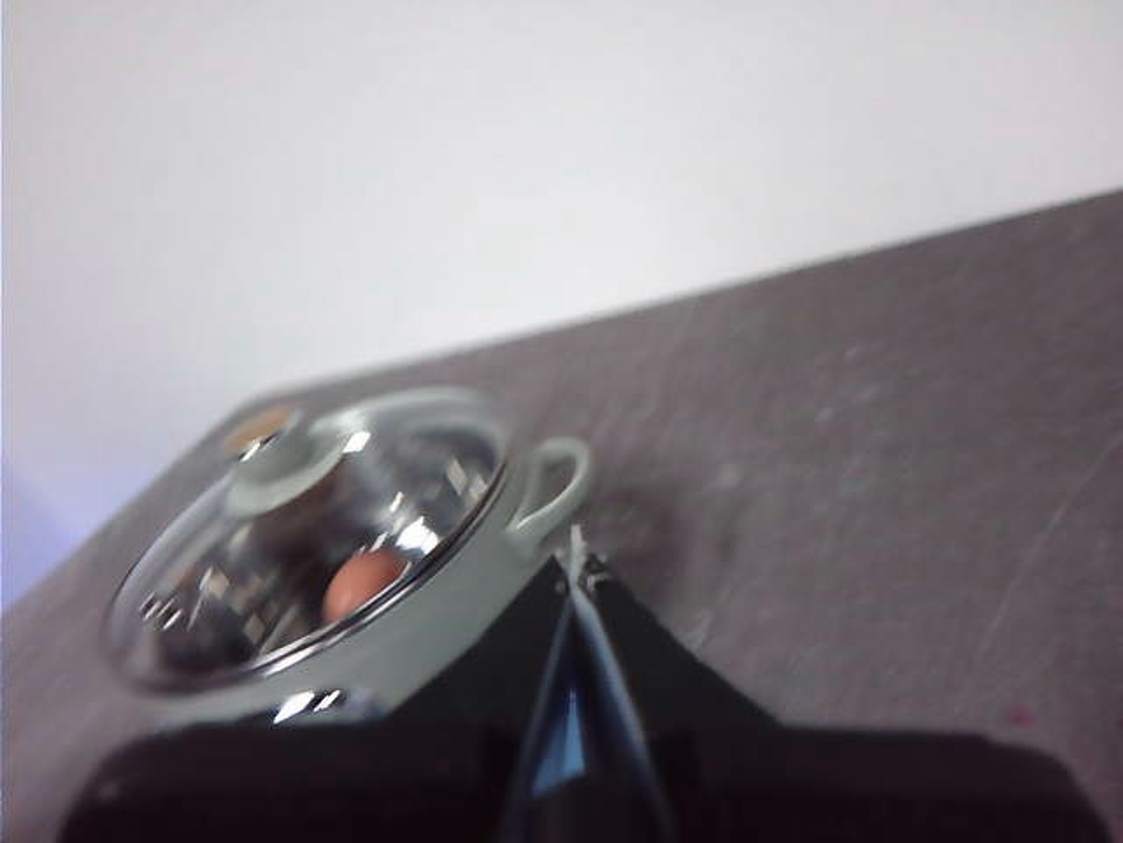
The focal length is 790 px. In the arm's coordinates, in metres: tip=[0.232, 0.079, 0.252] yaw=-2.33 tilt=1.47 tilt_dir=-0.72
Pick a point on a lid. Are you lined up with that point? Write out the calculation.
Lid: pixel (316, 536)
Going straight down, the gripper lands: below the image
Offset right in the image ≈ -0.223 m
Offset up in the image ≈ 0.304 m
Image right, in the arm's axes = (cos(yaw), sin(yaw)) = (cos(-2.33), sin(-2.33)) = (-0.688, -0.725)
Image up, in the arm's axes = (-sin(yaw), cos(yaw)) = (0.725, -0.688)
Move = offset right · image right + offset up · image up = -0.223 · (-0.688, -0.725) + 0.304 · (0.725, -0.688) = (0.374, -0.047) m
New position = tip + move = (0.232, 0.079) + (0.374, -0.047) = (0.606, 0.032) m
Length of the move = √(0.374² + (-0.047)²) = 0.377 m
Lined up (within 0.02 m)? 0.377 ≥ 0.02, so no
